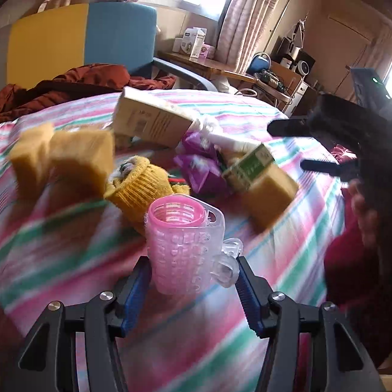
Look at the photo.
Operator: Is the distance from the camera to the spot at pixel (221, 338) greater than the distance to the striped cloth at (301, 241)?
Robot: no
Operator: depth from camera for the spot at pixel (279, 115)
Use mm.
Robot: 606 mm or so.
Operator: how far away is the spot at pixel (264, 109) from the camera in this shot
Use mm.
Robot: Estimated at 590 mm.
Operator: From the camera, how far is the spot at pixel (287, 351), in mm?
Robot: I'd say 40 mm.
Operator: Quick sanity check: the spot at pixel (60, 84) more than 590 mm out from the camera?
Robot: no
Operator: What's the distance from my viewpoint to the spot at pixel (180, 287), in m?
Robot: It's about 0.111 m away.
